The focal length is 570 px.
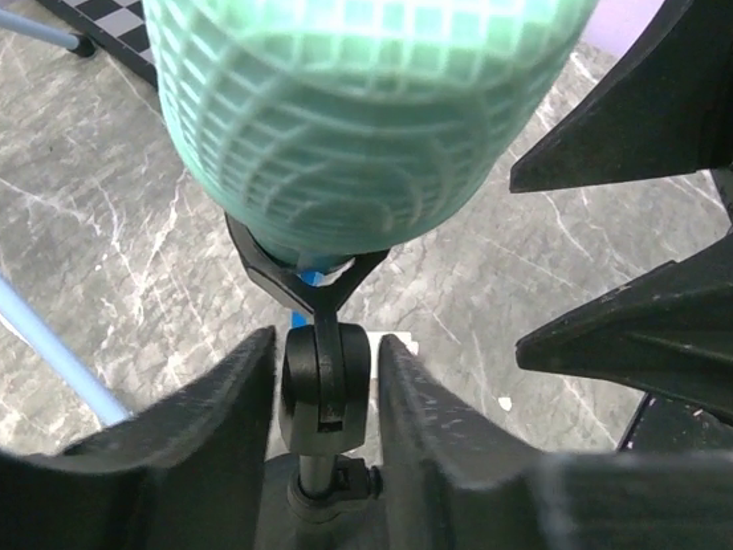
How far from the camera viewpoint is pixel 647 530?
0.03m

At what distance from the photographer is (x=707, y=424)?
0.39 meters

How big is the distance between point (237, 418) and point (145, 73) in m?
0.51

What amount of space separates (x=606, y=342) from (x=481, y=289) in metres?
0.26

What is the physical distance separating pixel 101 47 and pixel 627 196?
1.650 feet

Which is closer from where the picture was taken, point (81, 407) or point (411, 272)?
point (81, 407)

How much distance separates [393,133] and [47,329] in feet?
0.94

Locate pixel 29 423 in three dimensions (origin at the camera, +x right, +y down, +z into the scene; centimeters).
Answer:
(-21.0, 9.2, 34.7)

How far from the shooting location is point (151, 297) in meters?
0.41

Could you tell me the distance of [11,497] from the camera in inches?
1.35

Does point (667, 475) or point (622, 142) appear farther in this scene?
point (622, 142)

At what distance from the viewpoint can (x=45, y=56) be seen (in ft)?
1.79

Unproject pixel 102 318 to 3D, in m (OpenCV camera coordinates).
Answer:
(-0.184, 0.030, 0.392)

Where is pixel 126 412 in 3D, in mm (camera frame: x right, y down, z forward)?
(-139, 79, 325)

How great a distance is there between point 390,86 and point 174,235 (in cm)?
39.5

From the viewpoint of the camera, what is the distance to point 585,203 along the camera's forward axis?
493 millimetres

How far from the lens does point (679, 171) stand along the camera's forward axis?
0.24 metres

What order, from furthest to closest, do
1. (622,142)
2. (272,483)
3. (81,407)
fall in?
(81,407) → (272,483) → (622,142)

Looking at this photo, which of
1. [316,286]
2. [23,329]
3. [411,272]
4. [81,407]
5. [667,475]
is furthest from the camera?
[411,272]

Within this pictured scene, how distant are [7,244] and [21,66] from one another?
21.8 cm

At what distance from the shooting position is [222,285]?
416 mm

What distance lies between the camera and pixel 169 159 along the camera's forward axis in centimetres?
48.2
